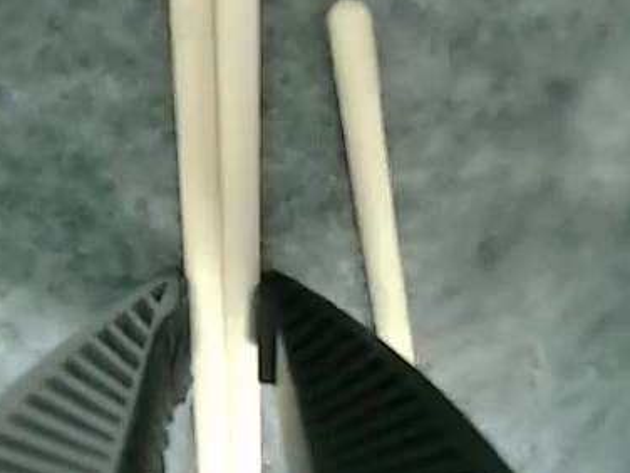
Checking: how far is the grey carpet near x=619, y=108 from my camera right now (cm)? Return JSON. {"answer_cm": 14.3}
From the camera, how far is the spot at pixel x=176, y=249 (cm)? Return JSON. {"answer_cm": 13.6}
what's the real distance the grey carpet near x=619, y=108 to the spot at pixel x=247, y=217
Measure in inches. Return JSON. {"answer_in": 2.9}
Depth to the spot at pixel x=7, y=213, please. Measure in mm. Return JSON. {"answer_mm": 125}
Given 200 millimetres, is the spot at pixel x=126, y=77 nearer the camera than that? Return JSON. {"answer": true}
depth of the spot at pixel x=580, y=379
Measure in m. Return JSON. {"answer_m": 0.177}
